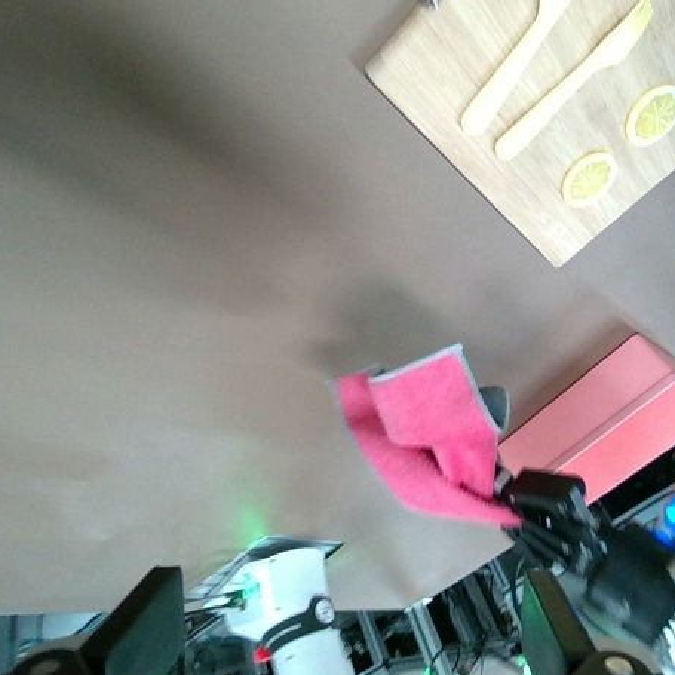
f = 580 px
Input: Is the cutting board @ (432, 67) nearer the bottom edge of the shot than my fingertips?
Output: No.
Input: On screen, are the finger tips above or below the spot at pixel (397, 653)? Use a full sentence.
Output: In the photo, the finger tips are above the spot at pixel (397, 653).
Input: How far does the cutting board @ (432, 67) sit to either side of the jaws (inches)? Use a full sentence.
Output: To line the gripper up with the cutting board @ (432, 67), it needs to move 1.6 in right.
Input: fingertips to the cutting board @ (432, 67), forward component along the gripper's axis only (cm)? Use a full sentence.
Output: Projected onto the approach axis, the distance from the fingertips to the cutting board @ (432, 67) comes to 28.9 cm.
